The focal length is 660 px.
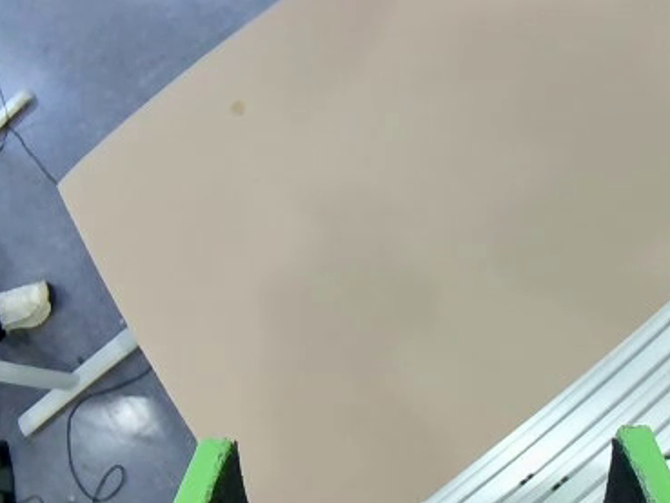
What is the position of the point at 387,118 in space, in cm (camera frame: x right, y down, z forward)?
(5.8, -15.2, 74.4)

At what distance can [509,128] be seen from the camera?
70.4 cm

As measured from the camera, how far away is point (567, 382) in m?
0.618

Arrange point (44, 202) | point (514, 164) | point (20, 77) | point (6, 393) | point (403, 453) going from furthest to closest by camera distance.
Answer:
point (20, 77), point (44, 202), point (6, 393), point (514, 164), point (403, 453)

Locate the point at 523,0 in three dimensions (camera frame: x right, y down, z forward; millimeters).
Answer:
(223, -308, 744)

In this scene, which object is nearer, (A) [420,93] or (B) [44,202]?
(A) [420,93]

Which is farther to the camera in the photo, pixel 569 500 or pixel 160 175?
pixel 160 175

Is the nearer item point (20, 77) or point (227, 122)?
point (227, 122)

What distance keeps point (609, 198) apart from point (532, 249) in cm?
10.1

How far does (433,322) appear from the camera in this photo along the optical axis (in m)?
0.669

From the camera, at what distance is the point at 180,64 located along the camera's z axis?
6.414 ft

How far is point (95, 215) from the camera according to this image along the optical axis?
32.03 inches

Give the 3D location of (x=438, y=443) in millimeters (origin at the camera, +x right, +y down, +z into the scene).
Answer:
(100, 192, 634)

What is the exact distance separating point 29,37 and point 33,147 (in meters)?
0.490

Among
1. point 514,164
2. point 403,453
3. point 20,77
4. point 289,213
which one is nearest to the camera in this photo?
point 403,453

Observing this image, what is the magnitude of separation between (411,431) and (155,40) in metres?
1.743

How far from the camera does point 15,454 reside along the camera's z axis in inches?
69.62

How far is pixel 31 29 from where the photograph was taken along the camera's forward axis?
2.201 metres

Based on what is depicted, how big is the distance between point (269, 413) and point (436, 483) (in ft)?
0.624

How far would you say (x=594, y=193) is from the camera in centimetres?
66.1

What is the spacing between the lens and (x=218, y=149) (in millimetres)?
790

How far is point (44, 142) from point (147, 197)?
145.7cm

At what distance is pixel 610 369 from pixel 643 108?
31.3cm
